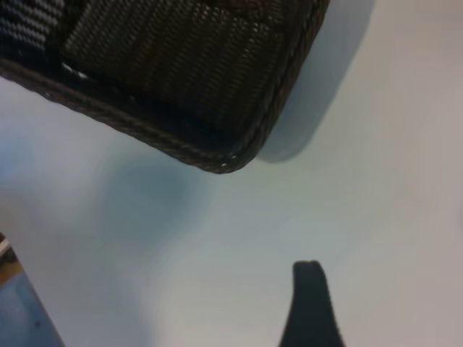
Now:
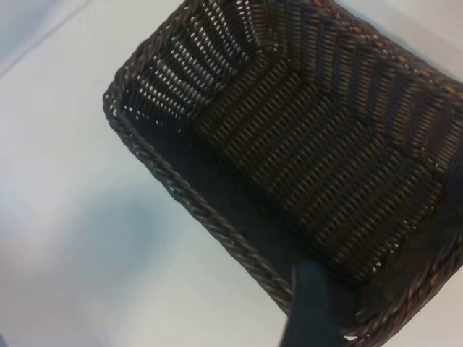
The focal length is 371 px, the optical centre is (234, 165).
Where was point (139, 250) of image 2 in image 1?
[164, 210]
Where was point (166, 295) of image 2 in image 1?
[188, 254]
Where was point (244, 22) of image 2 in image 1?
out of view
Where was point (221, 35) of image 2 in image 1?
out of view
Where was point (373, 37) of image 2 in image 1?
out of view
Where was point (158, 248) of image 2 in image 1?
[182, 209]
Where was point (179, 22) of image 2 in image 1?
out of view
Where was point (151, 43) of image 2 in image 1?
out of view
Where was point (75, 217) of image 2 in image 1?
[102, 175]
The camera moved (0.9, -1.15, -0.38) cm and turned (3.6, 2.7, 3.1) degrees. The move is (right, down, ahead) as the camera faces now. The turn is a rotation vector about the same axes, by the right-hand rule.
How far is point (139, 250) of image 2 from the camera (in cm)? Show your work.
Match in image 1: (164, 210)
Lens distortion: small
With the camera's turn undone = (164, 210) rotated by (-3.6, -2.7, -3.1) degrees = (148, 239)
Disparity in y = 239 − 250 = -11 px
Pixels from centre = 239 − 165 = 74 px
Depth = (focal length × move down − pixels from centre × move ahead) / disparity = (371 × (-1.15) − 74 × (-0.38)) / (-11) = (-426.65 − (-28.12)) / (-11) = -398.53 / (-11) = 36.2 cm
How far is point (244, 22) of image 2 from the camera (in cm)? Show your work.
Match in image 1: out of view, so can't triangulate
Estimated depth ≈ 36.2 cm
